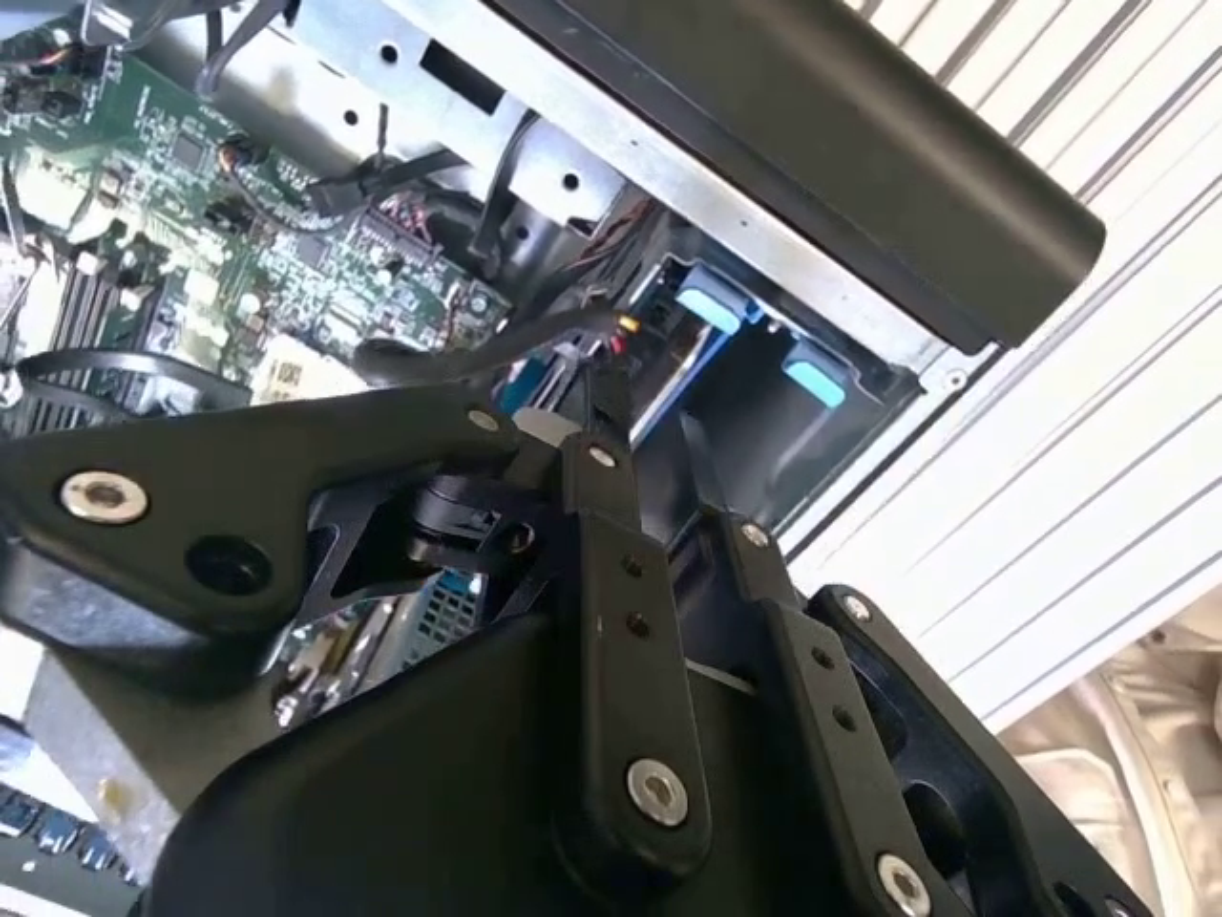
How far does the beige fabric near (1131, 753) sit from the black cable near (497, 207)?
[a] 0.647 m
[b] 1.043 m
[a]
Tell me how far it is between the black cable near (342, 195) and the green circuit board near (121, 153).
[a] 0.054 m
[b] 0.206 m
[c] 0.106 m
[c]
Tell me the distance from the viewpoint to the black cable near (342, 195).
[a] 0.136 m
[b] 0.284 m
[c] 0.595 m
[b]
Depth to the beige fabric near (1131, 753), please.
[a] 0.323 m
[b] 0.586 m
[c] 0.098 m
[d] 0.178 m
[b]
